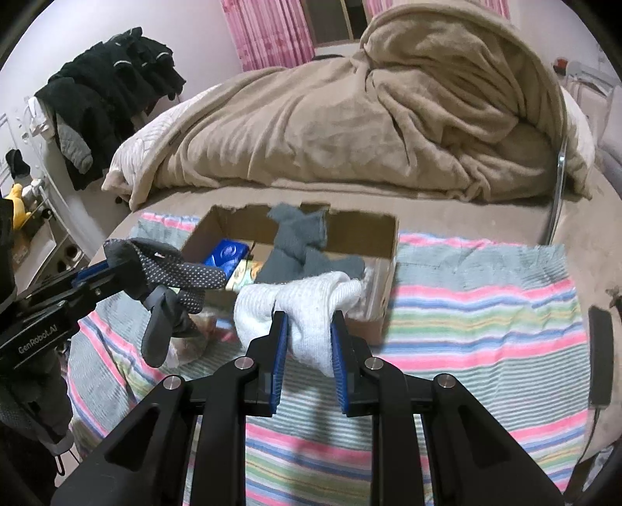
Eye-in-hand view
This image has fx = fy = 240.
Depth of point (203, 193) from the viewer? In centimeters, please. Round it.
About 56 cm
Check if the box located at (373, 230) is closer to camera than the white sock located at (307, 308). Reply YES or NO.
NO
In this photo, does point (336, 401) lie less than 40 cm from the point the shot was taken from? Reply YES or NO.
YES
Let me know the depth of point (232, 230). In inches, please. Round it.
About 14 in
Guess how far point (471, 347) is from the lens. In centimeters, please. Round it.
About 18 cm
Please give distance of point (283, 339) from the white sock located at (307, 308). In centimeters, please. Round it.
About 3 cm
